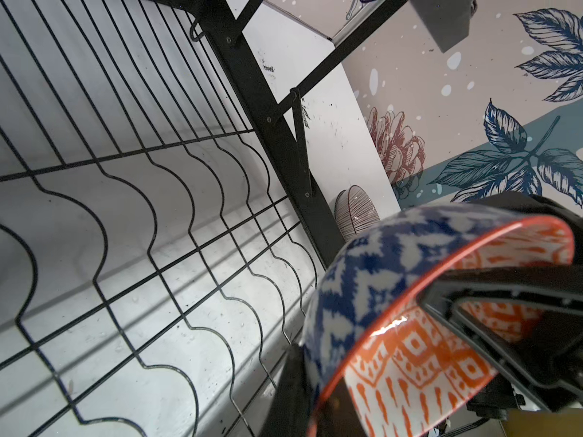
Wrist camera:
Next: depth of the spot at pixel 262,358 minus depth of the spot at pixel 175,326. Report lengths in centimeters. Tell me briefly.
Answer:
The spot at pixel 262,358 is 4.3 cm farther back.
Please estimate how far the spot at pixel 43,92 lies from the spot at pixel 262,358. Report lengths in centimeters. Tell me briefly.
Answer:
My estimate is 26.0 cm.
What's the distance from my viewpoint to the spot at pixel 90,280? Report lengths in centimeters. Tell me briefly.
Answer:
Roughly 17.4 cm from the viewpoint.
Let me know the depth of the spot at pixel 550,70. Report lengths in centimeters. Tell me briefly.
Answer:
The depth is 46.1 cm.
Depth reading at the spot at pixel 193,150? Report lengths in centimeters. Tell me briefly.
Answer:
Somewhere near 24.3 cm.
